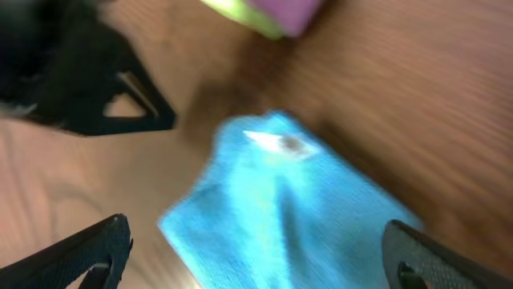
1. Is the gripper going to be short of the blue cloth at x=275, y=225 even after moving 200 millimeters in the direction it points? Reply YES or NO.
NO
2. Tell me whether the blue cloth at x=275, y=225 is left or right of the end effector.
right
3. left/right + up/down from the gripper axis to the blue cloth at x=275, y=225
right: 15 millimeters, down: 67 millimeters
